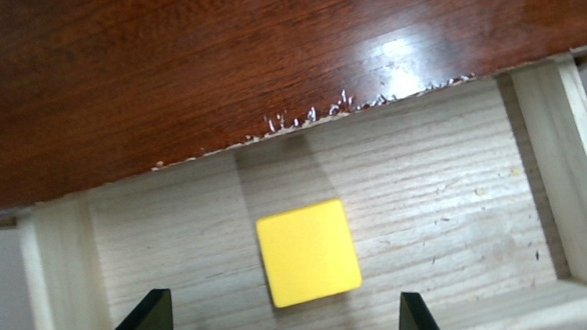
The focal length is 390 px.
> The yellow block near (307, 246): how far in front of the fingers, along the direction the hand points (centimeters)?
5 cm
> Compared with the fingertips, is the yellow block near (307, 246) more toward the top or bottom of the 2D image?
top
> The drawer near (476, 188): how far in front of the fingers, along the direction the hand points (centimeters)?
9 cm
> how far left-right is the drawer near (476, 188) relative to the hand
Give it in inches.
5 in right
